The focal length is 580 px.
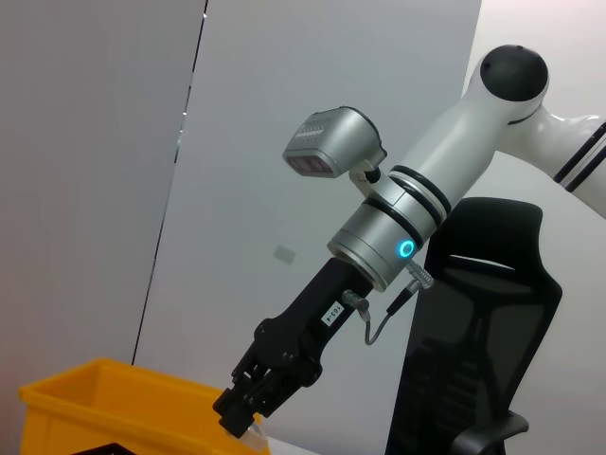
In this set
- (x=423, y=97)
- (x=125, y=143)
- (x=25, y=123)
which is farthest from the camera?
(x=423, y=97)

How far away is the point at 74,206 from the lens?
0.671 metres

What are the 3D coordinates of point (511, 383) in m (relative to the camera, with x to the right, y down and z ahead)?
(0.586, 0.418, 1.583)

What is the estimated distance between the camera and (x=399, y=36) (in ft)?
2.742

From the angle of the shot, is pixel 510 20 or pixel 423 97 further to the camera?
pixel 510 20

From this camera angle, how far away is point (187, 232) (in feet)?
2.897

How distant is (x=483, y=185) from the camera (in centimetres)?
218.7

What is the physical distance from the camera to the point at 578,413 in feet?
7.855

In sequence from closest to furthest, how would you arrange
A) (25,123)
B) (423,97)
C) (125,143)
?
(25,123)
(125,143)
(423,97)

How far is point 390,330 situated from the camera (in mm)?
836

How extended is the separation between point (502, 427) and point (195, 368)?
2.713 feet

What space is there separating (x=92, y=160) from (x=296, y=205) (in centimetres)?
30.1

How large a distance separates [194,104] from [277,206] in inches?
7.92

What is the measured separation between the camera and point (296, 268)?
86.0cm

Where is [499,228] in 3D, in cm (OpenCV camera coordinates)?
(60.6, -0.3, 173.2)

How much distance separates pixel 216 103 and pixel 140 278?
28.6cm

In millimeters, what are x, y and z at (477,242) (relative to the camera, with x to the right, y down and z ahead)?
(558, 38, 1781)

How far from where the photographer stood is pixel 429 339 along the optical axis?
5.992ft

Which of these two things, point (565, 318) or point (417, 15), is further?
point (565, 318)

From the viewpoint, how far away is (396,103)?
2.745ft

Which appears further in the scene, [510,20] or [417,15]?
[510,20]

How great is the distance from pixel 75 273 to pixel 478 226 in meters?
1.365

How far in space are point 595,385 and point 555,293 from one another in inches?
40.29
